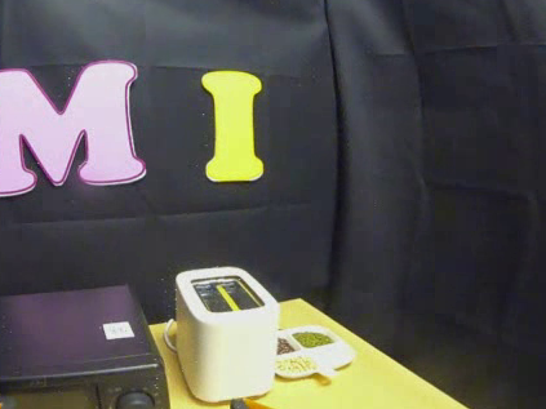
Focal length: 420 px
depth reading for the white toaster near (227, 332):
0.50 metres
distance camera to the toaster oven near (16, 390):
0.27 metres
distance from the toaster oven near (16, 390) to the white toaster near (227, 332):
0.28 metres
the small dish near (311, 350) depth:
0.64 metres
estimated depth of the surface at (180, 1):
0.92 metres
